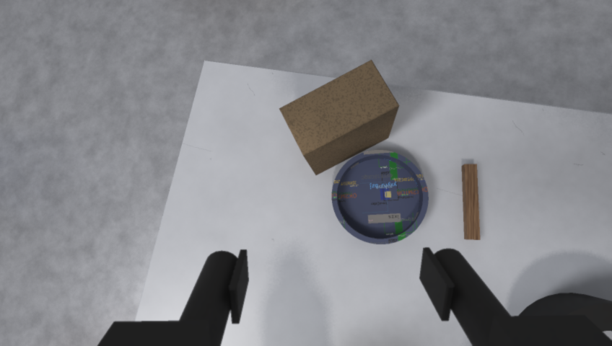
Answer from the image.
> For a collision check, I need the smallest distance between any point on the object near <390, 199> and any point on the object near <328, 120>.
4 mm
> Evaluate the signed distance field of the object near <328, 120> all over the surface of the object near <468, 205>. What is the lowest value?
71 mm
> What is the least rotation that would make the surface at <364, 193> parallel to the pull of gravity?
90°
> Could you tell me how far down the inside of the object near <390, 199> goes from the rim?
14 mm
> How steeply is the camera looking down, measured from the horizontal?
77°
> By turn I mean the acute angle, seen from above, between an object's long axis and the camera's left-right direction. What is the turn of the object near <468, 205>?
87°
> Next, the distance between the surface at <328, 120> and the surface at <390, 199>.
109 mm
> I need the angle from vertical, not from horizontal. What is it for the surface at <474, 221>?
90°
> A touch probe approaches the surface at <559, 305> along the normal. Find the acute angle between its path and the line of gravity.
90°
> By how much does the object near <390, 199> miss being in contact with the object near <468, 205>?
34 mm
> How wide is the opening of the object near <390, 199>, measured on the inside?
75 mm
